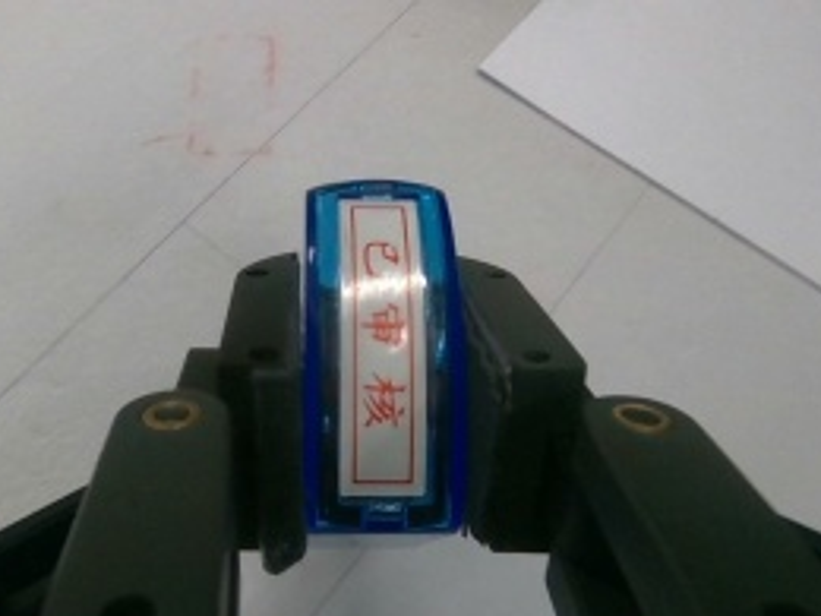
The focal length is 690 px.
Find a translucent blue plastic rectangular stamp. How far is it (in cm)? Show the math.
Pixel: (383, 339)
Endpoints: (385, 181), (385, 532)
Apparent size = 532 - 181 = 351 px
Actual size ≈ 5.5 cm
Distance = focal length * actual size / apparent size = 690 * 5.5 / 351 = 10.8 cm
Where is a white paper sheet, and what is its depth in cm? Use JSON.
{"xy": [797, 108], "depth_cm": 20.1}
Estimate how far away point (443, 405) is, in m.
0.099
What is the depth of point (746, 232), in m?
0.187
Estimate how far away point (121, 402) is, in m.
0.169
